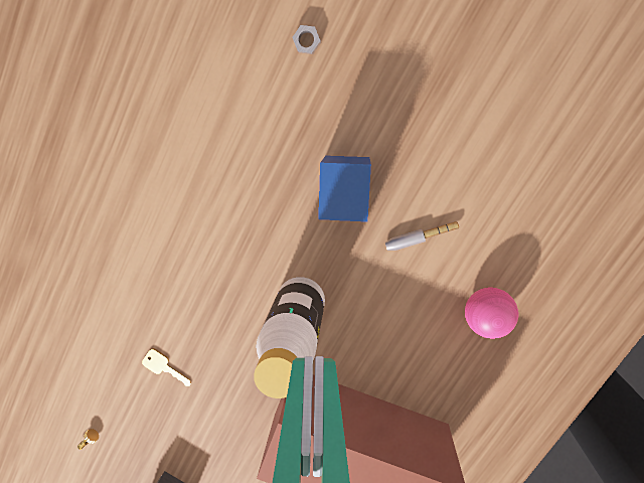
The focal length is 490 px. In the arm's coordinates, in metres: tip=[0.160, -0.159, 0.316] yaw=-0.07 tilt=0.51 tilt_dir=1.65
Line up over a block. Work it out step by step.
Block: at (344, 188)
Where the gripper would land: (344, 198)
Gap right in the image ≈ -0.001 m
Gap up in the image ≈ 0.008 m
Image right, in the arm's axes = (cos(yaw), sin(yaw)) = (cos(-0.07), sin(-0.07)) = (0.998, -0.070)
Image up, in the arm's axes = (-sin(yaw), cos(yaw)) = (0.070, 0.998)
Move = gap right × image right + gap up × image up = -0.001 × (0.998, -0.070) + 0.008 × (0.070, 0.998) = (0.000, 0.008) m
Goal = tip + move = (0.160, -0.159) + (0.000, 0.008) = (0.160, -0.151) m
Distance to move = √(0.000² + 0.008²) = 0.008 m
Already lined up (within 0.02 m)? 0.008 < 0.02, so yes
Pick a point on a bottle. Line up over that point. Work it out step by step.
Bottle: at (288, 334)
Where the gripper would land: (344, 198)
Gap right in the image ≈ -0.034 m
Gap up in the image ≈ -0.089 m
Image right, in the arm's axes = (cos(yaw), sin(yaw)) = (cos(-0.07), sin(-0.07)) = (0.998, -0.070)
Image up, in the arm's axes = (-sin(yaw), cos(yaw)) = (0.070, 0.998)
Move = gap right × image right + gap up × image up = -0.034 × (0.998, -0.070) + (-0.089) × (0.070, 0.998) = (-0.040, -0.086) m
Goal = tip + move = (0.160, -0.159) + (-0.040, -0.086) = (0.120, -0.245) m
Distance to move = √((-0.040)² + (-0.086)²) = 0.095 m
Already lined up (within 0.02 m)? 0.095 ≥ 0.02, so no
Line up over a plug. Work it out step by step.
Plug: at (418, 236)
Where the gripper would land: (344, 198)
Gap right in the image ≈ 0.062 m
Gap up in the image ≈ -0.038 m
Image right, in the arm's axes = (cos(yaw), sin(yaw)) = (cos(-0.07), sin(-0.07)) = (0.998, -0.070)
Image up, in the arm's axes = (-sin(yaw), cos(yaw)) = (0.070, 0.998)
Move = gap right × image right + gap up × image up = 0.062 × (0.998, -0.070) + (-0.038) × (0.070, 0.998) = (0.059, -0.042) m
Goal = tip + move = (0.160, -0.159) + (0.059, -0.042) = (0.219, -0.201) m
Distance to move = √(0.059² + (-0.042)²) = 0.072 m
Already lined up (within 0.02 m)? 0.072 ≥ 0.02, so no
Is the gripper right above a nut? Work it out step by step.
Nut: at (300, 33)
Where the gripper would land: (344, 198)
Gap right in the image ≈ -0.041 m
Gap up in the image ≈ 0.120 m
Image right, in the arm's axes = (cos(yaw), sin(yaw)) = (cos(-0.07), sin(-0.07)) = (0.998, -0.070)
Image up, in the arm's axes = (-sin(yaw), cos(yaw)) = (0.070, 0.998)
Move = gap right × image right + gap up × image up = -0.041 × (0.998, -0.070) + 0.120 × (0.070, 0.998) = (-0.033, 0.123) m
Goal = tip + move = (0.160, -0.159) + (-0.033, 0.123) = (0.127, -0.036) m
Distance to move = √((-0.033)² + 0.123²) = 0.127 m
Lined up (within 0.02 m)? 0.127 ≥ 0.02, so no
